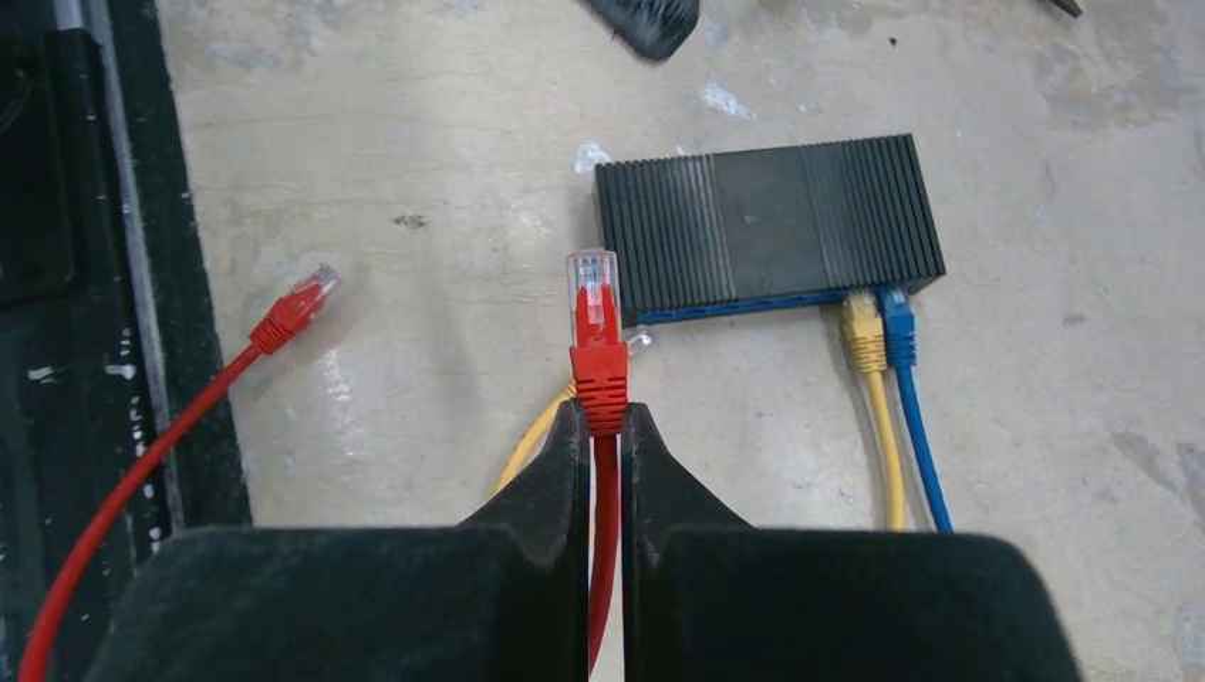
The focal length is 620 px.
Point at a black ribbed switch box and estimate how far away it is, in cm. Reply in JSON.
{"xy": [768, 228], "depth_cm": 25.5}
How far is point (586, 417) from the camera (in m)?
0.132
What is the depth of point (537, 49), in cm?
29.9
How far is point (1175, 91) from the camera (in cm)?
30.6
